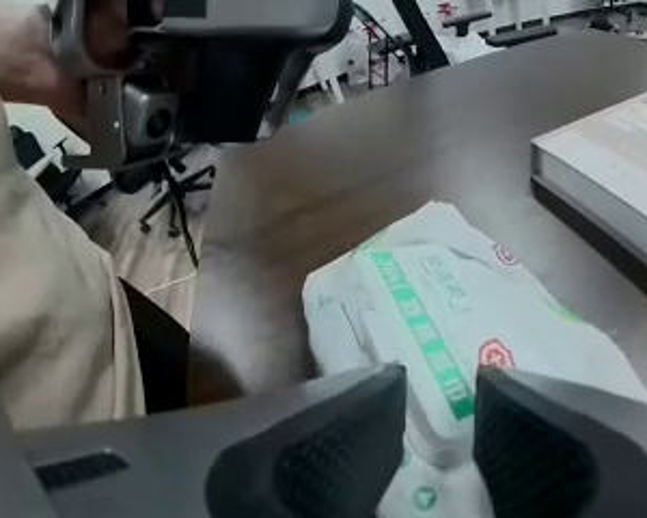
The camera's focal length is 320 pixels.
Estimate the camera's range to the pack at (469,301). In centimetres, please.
approximately 13.9 cm
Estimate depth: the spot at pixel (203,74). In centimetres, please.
approximately 16.2 cm
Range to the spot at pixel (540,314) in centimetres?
approximately 12.7 cm
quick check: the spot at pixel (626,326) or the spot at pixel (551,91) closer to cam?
the spot at pixel (626,326)
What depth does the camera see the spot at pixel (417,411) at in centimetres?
approximately 12.1 cm
